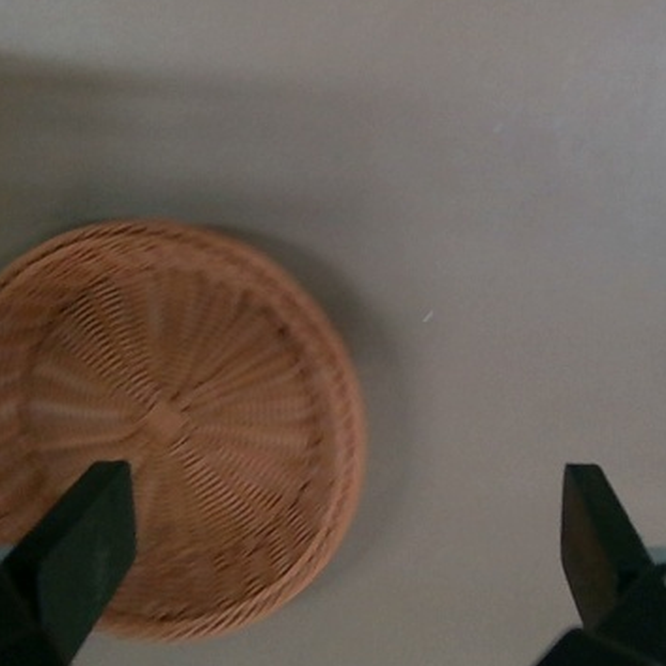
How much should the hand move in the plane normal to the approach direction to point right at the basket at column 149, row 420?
17.3 centimeters left; 13.6 centimeters down
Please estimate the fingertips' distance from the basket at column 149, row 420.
41.0 centimeters
